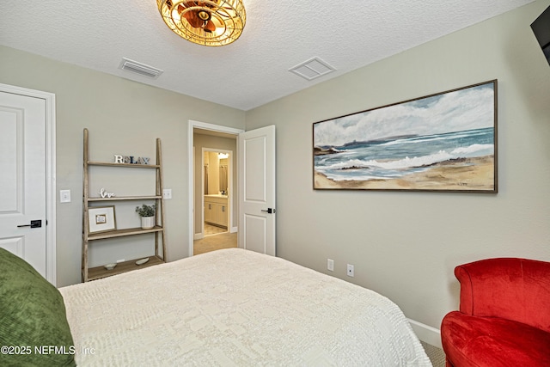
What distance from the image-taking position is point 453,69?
74.2 inches

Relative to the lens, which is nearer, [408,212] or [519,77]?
[519,77]

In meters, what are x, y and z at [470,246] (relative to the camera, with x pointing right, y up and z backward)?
(1.48, -0.47, -1.81)

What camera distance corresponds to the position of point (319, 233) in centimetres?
283

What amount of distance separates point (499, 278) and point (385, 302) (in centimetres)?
80

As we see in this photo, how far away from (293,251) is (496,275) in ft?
6.61

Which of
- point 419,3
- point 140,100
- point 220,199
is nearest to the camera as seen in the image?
point 419,3

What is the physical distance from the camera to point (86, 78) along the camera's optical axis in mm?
2447

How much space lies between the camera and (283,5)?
159 cm

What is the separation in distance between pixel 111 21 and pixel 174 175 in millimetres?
1737

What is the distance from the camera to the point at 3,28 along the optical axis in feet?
6.02

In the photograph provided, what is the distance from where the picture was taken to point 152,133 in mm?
2904

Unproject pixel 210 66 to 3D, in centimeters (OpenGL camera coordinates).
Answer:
(-65, 119, -243)

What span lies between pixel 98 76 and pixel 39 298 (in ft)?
8.35

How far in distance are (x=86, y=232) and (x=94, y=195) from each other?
415 mm

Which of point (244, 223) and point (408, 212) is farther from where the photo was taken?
point (244, 223)

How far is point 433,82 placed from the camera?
1.98m

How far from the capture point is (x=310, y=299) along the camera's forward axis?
4.09 ft

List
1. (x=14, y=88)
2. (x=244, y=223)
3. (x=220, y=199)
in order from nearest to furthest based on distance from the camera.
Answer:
(x=14, y=88) → (x=244, y=223) → (x=220, y=199)

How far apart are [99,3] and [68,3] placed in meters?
0.21

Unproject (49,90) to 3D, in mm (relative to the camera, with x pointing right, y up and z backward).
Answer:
(-2134, 878, -2260)

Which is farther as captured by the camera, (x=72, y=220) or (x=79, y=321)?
(x=72, y=220)

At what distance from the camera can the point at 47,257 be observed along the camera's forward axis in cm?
222
